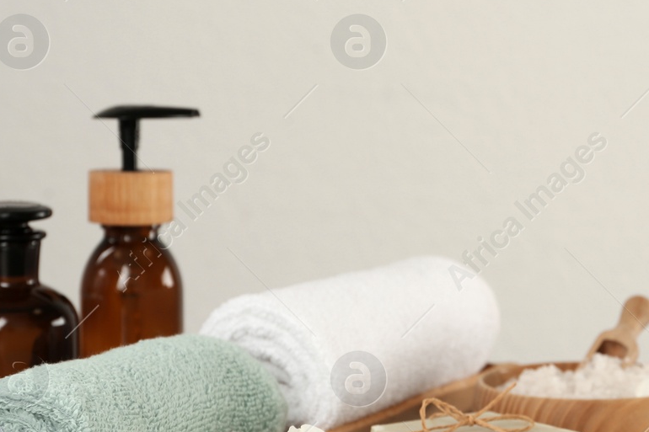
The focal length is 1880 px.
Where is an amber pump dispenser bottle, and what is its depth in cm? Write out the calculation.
Pixel: (130, 246)
Endpoints: (125, 343), (141, 105)
Size in the image = sqrt((141 - 125)^2 + (343 - 105)^2) = 239 px
Real size: about 12.3 cm
Depth = focal length * real size / size in the image = 1880 * 12.3 / 239 = 96.8 cm
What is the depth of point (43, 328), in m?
0.911
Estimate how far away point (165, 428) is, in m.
0.820
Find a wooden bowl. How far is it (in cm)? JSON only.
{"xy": [610, 426], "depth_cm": 93.9}
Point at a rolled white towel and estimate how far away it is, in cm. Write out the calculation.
Pixel: (365, 336)
Endpoints: (203, 333), (497, 320)
Size in the image = sqrt((497 - 203)^2 + (333 - 320)^2) = 294 px
Real size: about 15.0 cm
Depth = focal length * real size / size in the image = 1880 * 15.0 / 294 = 95.9 cm
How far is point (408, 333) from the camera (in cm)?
98.5
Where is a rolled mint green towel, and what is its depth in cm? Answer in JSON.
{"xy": [103, 428], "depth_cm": 78.7}
